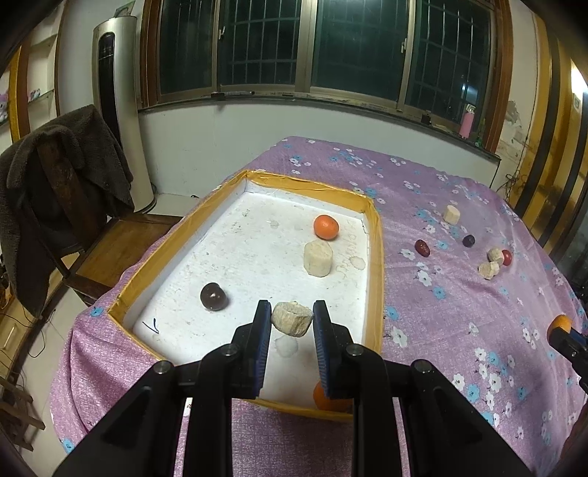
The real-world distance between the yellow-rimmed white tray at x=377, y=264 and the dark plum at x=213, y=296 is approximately 6.8 inches.
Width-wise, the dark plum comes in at 1.1 inches.
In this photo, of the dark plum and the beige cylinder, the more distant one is the beige cylinder.
